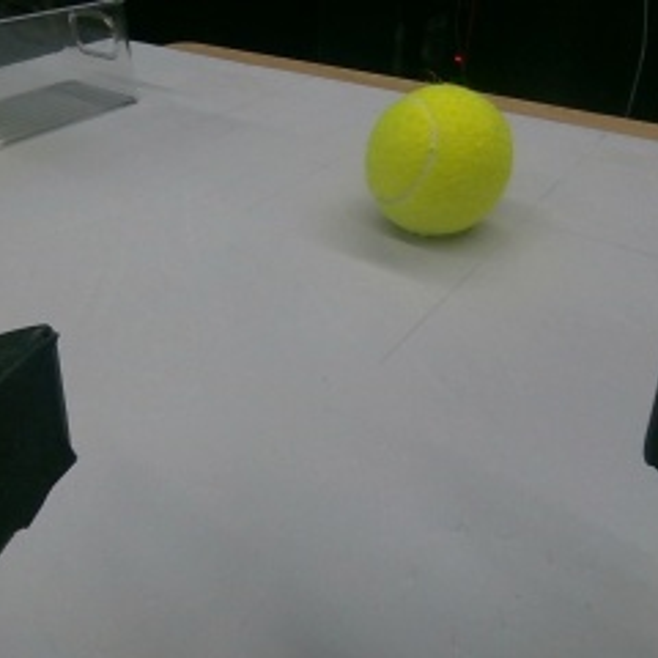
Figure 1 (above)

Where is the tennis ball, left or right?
right
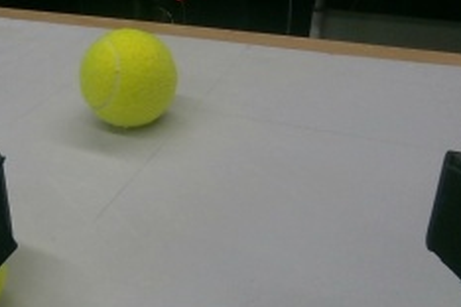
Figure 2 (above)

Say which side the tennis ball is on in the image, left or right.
left
